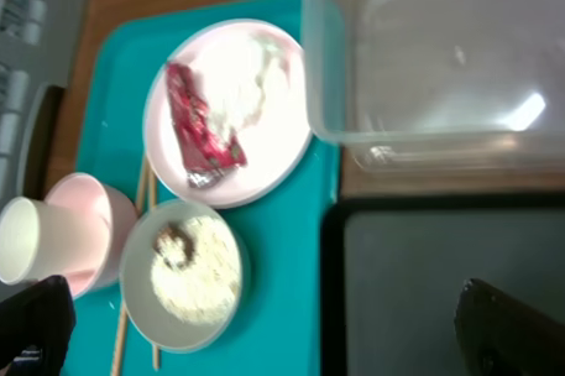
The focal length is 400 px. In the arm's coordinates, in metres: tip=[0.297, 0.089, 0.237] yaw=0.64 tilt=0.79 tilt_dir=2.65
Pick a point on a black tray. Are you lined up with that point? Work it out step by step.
Black tray: pixel (414, 265)
Going straight down, the gripper lands at: (387, 273)
Gap right in the picture ~ 0.020 m
Gap up in the picture ~ 0.006 m
Picture right, in the arm's axes = (cos(yaw), sin(yaw)) = (cos(0.64), sin(0.64)) = (0.802, 0.597)
Picture up, in the arm's axes = (-sin(yaw), cos(yaw)) = (-0.597, 0.802)
Move = gap right * picture right + gap up * picture up = 0.020 * (0.802, 0.597) + 0.006 * (-0.597, 0.802) = (0.012, 0.017) m
Target = tip + move = (0.297, 0.089) + (0.012, 0.017) = (0.309, 0.106) m
Distance to move = sqrt(0.012**2 + 0.017**2) = 0.021 m
Lined up (within 0.02 m)? 0.021 >= 0.02, so no
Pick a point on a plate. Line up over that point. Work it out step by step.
Plate: pixel (272, 141)
Going straight down, the gripper lands at: (387, 273)
Gap right in the picture ~ -0.094 m
Gap up in the picture ~ 0.116 m
Picture right, in the arm's axes = (cos(yaw), sin(yaw)) = (cos(0.64), sin(0.64)) = (0.802, 0.597)
Picture up, in the arm's axes = (-sin(yaw), cos(yaw)) = (-0.597, 0.802)
Move = gap right * picture right + gap up * picture up = -0.094 * (0.802, 0.597) + 0.116 * (-0.597, 0.802) = (-0.145, 0.037) m
Target = tip + move = (0.297, 0.089) + (-0.145, 0.037) = (0.152, 0.126) m
Distance to move = sqrt((-0.145)**2 + 0.037**2) = 0.150 m
Already lined up (within 0.02 m)? 0.150 >= 0.02, so no
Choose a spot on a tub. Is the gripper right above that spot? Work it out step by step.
Tub: pixel (488, 43)
Going straight down, the gripper lands at: (387, 273)
Gap right in the picture ~ 0.091 m
Gap up in the picture ~ 0.176 m
Picture right, in the arm's axes = (cos(yaw), sin(yaw)) = (cos(0.64), sin(0.64)) = (0.802, 0.597)
Picture up, in the arm's axes = (-sin(yaw), cos(yaw)) = (-0.597, 0.802)
Move = gap right * picture right + gap up * picture up = 0.091 * (0.802, 0.597) + 0.176 * (-0.597, 0.802) = (-0.032, 0.195) m
Target = tip + move = (0.297, 0.089) + (-0.032, 0.195) = (0.265, 0.284) m
Distance to move = sqrt((-0.032)**2 + 0.195**2) = 0.198 m
Lined up (within 0.02 m)? 0.198 >= 0.02, so no
